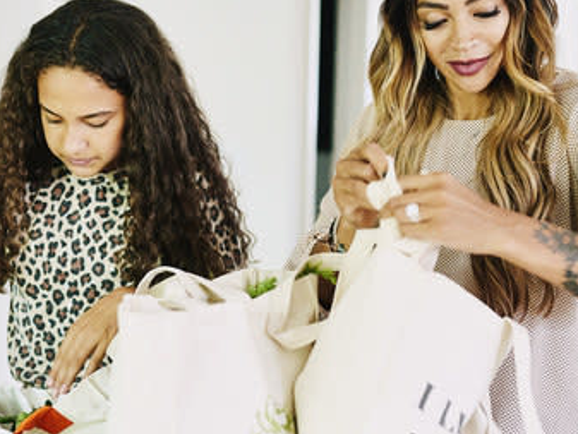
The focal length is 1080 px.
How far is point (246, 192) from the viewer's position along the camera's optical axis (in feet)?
12.8

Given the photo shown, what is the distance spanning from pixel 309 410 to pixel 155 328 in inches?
7.5

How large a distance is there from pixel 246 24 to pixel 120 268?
2.34 metres

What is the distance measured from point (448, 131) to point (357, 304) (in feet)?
1.71

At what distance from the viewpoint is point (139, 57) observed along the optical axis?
60.3 inches

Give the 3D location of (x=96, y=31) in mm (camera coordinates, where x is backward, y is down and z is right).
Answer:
(-1510, -259, -269)

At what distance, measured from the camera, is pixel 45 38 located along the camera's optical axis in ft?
4.96

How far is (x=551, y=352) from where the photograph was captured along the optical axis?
1438 mm

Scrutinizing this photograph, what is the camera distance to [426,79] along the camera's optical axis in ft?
5.03

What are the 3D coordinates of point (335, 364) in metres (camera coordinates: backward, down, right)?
(-1.05, 0.14, 0.05)

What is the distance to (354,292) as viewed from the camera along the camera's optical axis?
41.5 inches

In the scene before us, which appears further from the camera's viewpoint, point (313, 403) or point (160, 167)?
point (160, 167)

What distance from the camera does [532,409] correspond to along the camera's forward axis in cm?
106

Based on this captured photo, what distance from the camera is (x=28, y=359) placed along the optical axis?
5.27ft

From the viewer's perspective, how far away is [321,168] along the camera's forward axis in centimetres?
517

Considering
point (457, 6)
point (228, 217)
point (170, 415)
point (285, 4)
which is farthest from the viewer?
point (285, 4)

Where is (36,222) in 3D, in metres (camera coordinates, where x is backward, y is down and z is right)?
(-1.59, 0.01, -0.38)

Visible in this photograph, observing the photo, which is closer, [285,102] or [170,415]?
[170,415]

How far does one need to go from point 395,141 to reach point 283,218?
235cm

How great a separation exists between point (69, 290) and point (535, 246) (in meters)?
0.70

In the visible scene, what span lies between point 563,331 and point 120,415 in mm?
671

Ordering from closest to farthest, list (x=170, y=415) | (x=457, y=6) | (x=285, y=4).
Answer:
(x=170, y=415) → (x=457, y=6) → (x=285, y=4)
